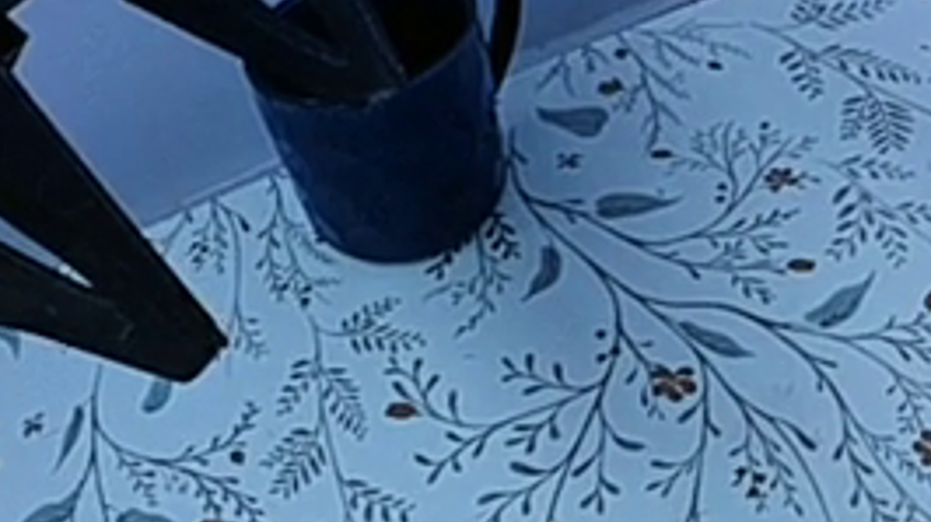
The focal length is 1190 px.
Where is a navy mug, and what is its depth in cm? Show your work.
Location: (404, 166)
Edges: (260, 108), (495, 108)
Apparent size = 495 − 260 = 235 px
True size ≈ 8.6 cm
Depth = focal length × true size / apparent size = 1190 × 8.6 / 235 = 43.5 cm
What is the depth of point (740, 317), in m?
0.417
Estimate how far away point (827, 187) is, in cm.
46.0
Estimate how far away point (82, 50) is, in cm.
47.5
